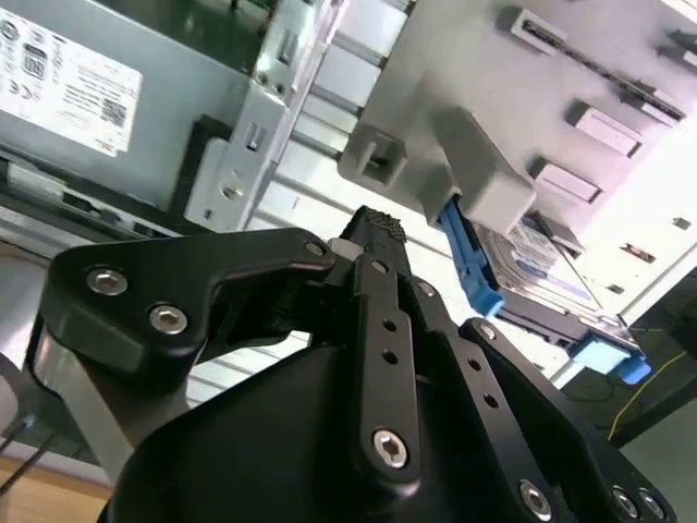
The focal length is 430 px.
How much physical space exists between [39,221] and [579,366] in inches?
19.83

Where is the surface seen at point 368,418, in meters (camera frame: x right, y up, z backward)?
(0.003, -0.024, -0.066)

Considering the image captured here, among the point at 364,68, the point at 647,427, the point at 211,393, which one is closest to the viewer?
the point at 364,68

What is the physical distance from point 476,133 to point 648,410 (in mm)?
1891

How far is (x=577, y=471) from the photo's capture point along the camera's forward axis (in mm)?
85

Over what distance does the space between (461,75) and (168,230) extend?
0.234 metres

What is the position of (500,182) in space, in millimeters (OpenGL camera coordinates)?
(75, 38, -210)

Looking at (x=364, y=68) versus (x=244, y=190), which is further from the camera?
(x=364, y=68)

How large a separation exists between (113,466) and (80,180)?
7.14 inches

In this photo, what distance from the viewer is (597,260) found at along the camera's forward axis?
1.320ft

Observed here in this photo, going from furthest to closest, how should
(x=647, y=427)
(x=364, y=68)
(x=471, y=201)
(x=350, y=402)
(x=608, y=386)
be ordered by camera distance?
(x=647, y=427) → (x=608, y=386) → (x=364, y=68) → (x=471, y=201) → (x=350, y=402)

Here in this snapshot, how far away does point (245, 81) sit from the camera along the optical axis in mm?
179

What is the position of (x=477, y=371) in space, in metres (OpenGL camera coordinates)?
(0.028, -0.024, -0.092)

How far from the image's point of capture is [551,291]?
255mm

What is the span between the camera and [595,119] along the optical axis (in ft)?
1.038

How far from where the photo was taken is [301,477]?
0.061 meters

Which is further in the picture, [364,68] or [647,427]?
[647,427]

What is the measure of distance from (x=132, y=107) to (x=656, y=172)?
388 millimetres

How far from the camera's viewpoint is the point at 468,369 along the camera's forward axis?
9.1 cm

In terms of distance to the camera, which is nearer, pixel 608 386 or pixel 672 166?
pixel 672 166

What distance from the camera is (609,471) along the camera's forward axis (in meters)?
0.083

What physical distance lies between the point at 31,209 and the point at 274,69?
0.137 meters

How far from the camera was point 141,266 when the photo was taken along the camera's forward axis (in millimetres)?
79
